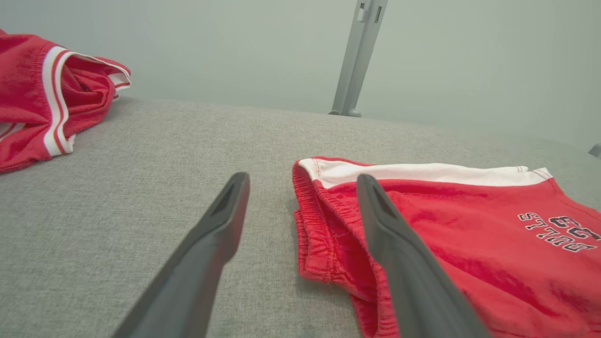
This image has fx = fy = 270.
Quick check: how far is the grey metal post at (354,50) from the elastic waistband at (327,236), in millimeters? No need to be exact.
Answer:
606 mm
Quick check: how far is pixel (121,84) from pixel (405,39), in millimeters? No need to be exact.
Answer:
632 mm
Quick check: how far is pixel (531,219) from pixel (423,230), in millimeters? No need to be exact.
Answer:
125 mm
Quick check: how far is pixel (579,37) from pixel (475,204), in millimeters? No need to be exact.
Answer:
841 mm
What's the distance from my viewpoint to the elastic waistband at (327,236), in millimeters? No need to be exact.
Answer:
175 mm
